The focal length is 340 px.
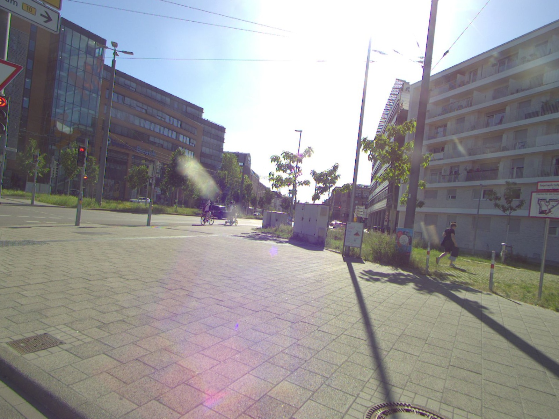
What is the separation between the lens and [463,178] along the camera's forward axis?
39773 millimetres

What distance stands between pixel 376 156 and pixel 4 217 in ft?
52.0

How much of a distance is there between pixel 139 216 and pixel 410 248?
20.4 m

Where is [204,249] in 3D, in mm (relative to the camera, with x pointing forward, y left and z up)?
(10603, 2306, -1193)

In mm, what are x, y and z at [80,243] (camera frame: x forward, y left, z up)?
(9262, 5409, -879)

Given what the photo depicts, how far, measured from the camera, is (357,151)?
12935mm

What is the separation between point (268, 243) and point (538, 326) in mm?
10423

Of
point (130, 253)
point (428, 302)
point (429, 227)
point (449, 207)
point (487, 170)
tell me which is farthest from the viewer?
point (429, 227)

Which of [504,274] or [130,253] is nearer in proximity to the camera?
[130,253]

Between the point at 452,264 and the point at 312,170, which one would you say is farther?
the point at 312,170

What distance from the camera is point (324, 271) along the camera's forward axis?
8663 millimetres

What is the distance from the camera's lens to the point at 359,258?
1237 centimetres

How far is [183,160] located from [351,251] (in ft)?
88.2

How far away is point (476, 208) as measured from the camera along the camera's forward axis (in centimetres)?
3797

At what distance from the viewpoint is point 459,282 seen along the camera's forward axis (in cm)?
939

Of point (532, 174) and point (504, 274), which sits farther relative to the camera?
point (532, 174)

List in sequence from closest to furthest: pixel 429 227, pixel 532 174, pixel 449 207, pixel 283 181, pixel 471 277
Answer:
pixel 471 277 → pixel 283 181 → pixel 532 174 → pixel 449 207 → pixel 429 227

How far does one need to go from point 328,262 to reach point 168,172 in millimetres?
29238

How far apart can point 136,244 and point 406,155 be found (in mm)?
10721

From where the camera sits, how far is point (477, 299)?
7.21m

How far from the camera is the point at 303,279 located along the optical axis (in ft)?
24.0

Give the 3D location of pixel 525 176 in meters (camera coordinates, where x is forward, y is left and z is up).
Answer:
(33.38, -23.58, 2.99)

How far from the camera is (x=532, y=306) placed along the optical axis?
280 inches
